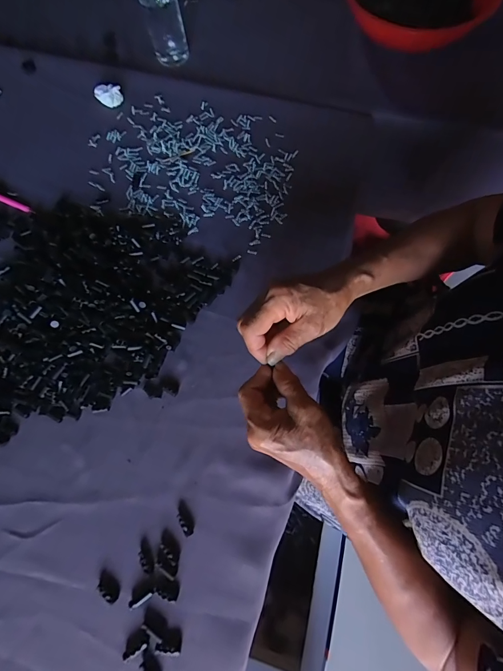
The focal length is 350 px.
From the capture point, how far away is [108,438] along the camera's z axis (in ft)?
1.397

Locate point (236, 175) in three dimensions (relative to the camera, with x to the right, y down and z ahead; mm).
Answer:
(-21, -243, 495)

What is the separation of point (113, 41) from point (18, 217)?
39.4 centimetres

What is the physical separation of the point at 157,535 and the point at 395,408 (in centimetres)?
28.7

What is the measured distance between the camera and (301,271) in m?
0.450

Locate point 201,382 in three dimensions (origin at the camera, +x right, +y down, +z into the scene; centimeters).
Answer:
(-5.9, 5.3, 43.3)

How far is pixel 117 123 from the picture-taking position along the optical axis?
1.734ft

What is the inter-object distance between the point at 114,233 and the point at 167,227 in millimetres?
69

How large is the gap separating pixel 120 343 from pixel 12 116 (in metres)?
0.447

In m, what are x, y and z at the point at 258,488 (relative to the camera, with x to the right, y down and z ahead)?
(0.010, 0.166, 0.405)

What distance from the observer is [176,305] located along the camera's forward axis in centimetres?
44.8

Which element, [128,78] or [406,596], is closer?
[406,596]

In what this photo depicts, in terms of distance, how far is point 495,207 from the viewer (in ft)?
1.088

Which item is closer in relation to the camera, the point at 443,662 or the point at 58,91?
the point at 443,662

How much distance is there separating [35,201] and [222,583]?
55.0cm

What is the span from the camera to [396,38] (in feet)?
1.609

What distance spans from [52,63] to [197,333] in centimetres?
55.3

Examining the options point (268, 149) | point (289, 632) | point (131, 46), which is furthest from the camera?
point (289, 632)

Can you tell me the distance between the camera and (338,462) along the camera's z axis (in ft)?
0.964

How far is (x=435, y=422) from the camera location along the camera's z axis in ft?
0.915

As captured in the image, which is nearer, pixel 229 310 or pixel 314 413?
pixel 314 413

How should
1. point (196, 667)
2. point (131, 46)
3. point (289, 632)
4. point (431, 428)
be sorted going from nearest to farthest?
point (431, 428), point (196, 667), point (131, 46), point (289, 632)

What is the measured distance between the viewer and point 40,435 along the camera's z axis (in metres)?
0.430
